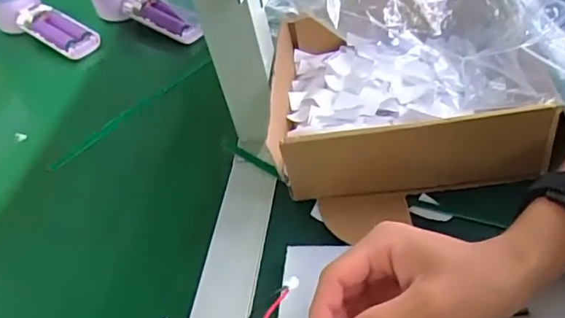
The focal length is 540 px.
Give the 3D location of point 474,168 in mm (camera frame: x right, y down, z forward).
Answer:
(145, 8, 391)

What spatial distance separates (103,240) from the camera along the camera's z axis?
70.8cm

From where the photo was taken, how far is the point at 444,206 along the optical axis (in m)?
0.40

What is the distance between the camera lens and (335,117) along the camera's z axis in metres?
0.43

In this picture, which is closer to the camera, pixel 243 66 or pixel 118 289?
pixel 243 66

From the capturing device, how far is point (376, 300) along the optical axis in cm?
31.1

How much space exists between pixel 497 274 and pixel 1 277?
640 mm

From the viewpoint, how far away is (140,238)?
2.319ft

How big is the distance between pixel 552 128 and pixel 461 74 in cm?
8.9

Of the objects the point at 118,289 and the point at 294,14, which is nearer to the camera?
the point at 294,14

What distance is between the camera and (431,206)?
400 mm

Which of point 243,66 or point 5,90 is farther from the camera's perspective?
point 5,90

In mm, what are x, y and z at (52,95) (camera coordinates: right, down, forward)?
(-314, -89, 813)

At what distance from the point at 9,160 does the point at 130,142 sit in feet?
0.80

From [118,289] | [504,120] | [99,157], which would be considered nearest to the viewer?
[504,120]

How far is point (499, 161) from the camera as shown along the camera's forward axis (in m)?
0.38

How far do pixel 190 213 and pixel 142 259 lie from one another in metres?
0.09

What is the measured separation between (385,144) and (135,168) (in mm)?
372

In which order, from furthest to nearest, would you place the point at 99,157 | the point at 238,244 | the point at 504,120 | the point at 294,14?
the point at 99,157 > the point at 294,14 > the point at 238,244 > the point at 504,120

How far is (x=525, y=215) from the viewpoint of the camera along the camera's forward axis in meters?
0.32

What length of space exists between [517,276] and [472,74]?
18.4 centimetres

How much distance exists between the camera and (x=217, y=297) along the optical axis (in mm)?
383

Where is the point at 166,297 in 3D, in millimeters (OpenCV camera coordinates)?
(-143, 176, 728)
